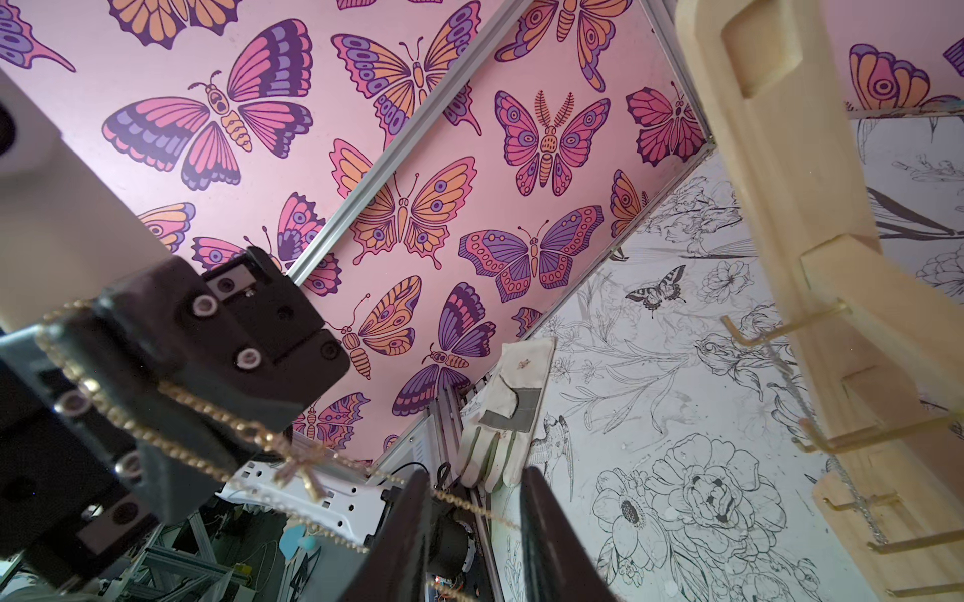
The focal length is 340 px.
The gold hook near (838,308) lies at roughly 12 centimetres from the camera.
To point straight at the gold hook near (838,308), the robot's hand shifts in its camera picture up.
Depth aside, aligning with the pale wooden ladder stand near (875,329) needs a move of 13 centimetres to the right and 3 centimetres up.
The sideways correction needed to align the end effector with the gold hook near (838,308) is 13 centimetres to the right.
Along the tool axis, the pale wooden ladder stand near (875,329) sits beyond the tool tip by 3 centimetres.
